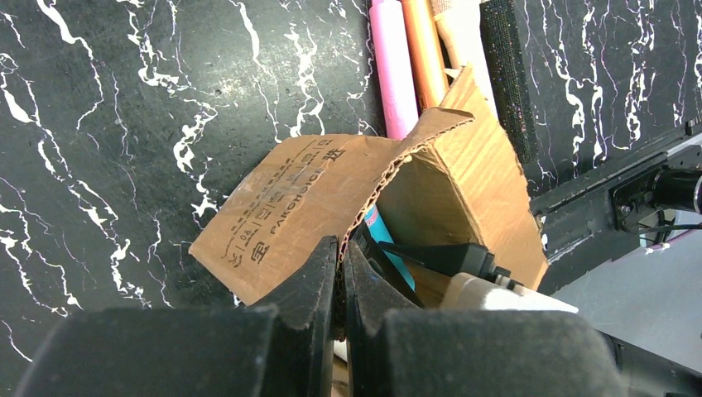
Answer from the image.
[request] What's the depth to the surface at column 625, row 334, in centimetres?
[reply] 59.2 centimetres
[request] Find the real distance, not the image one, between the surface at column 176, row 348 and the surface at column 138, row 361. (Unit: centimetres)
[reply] 0.3 centimetres
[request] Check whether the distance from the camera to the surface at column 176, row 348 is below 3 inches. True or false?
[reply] true
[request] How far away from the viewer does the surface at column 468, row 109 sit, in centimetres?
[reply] 22.8 centimetres
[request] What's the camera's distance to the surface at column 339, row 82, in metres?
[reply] 0.364 metres
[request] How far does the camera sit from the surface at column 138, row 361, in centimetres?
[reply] 3.1 centimetres
